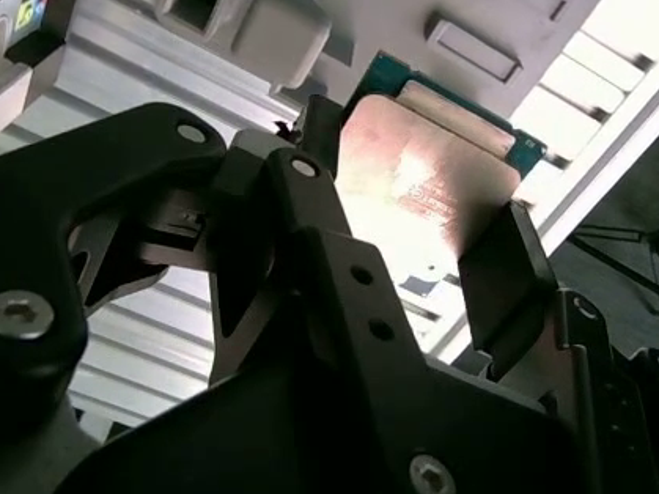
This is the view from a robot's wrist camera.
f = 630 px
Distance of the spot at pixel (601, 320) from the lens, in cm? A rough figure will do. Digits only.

11

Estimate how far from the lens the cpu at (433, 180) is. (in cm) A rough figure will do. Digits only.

14

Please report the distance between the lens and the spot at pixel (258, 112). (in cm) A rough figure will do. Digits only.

40

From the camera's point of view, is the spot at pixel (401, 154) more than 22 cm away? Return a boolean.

false

